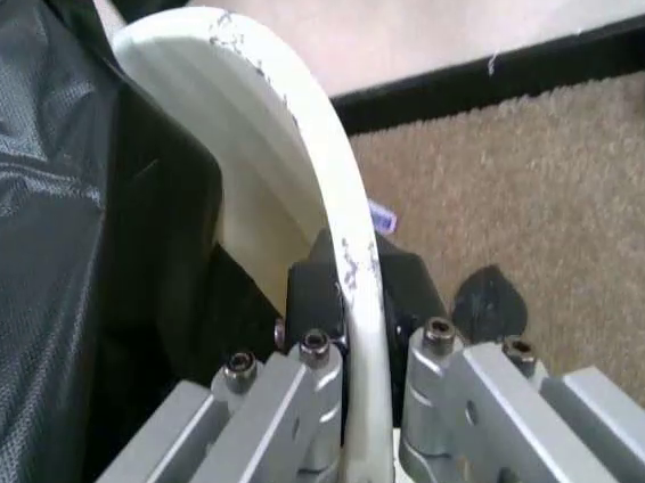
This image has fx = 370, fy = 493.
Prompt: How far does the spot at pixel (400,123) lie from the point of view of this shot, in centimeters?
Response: 47.2 cm

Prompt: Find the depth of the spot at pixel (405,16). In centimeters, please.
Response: 37.9 cm

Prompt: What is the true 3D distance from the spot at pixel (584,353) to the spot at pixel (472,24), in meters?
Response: 0.253 m

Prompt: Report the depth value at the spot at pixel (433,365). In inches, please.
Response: 3.5 in

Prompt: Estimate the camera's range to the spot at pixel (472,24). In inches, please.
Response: 14.9 in

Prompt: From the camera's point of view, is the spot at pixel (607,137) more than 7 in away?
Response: yes

